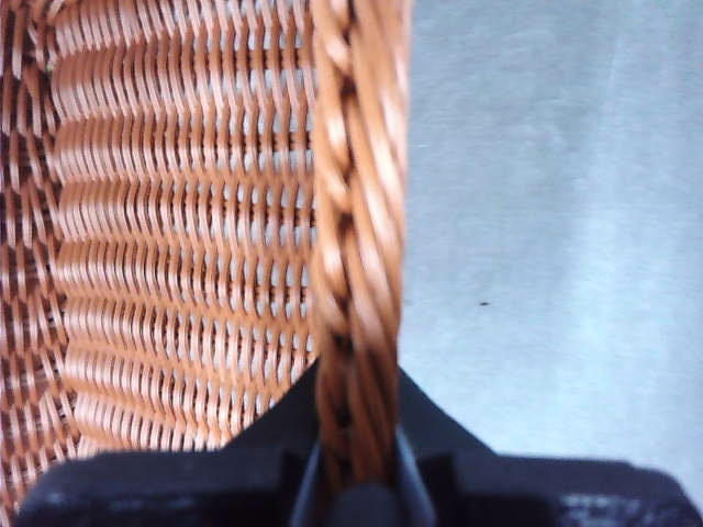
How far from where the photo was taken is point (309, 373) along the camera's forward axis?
0.351 feet

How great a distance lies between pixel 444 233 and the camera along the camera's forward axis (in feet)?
1.145

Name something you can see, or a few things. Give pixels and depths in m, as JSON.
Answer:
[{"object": "wicker basket", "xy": [353, 219], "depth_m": 0.082}]

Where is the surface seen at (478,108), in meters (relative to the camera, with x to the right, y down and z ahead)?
(0.083, -0.108, 0.348)

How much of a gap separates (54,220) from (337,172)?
18.6cm

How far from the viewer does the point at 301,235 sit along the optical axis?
16.8cm

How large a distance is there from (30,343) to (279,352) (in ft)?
0.402

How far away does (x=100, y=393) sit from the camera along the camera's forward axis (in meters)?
0.210

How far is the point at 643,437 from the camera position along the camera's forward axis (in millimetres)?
327

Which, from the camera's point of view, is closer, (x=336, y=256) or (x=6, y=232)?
(x=336, y=256)

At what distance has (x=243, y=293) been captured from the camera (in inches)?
7.02

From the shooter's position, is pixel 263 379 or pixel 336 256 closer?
pixel 336 256

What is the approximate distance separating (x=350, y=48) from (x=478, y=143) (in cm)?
28.6

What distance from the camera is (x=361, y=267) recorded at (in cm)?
8.1

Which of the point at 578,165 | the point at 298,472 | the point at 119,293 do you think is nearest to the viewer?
the point at 298,472

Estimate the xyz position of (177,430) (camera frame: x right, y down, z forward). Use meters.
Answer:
(-0.070, 0.065, 0.191)

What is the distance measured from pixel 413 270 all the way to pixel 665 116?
7.66 inches

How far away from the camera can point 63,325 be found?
0.219 metres
